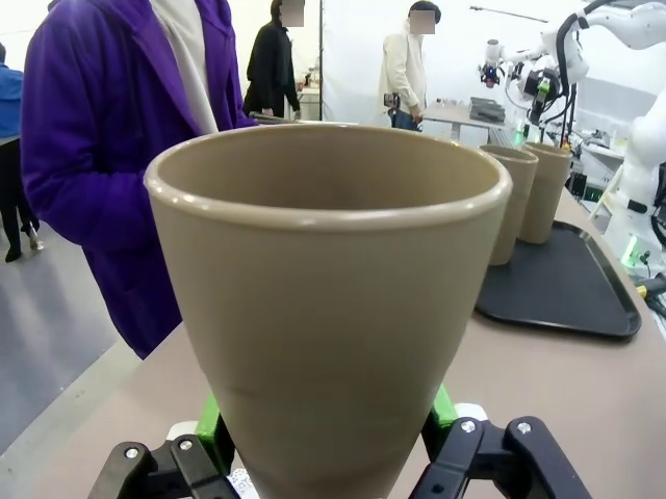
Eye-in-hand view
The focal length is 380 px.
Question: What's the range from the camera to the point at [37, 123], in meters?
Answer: 0.368 meters

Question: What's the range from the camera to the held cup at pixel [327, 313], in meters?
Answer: 0.056 meters

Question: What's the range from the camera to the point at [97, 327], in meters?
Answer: 1.532 meters

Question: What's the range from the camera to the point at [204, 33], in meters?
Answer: 0.531 meters

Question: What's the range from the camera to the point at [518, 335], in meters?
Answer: 0.379 meters

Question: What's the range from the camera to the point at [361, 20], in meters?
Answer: 2.871 meters

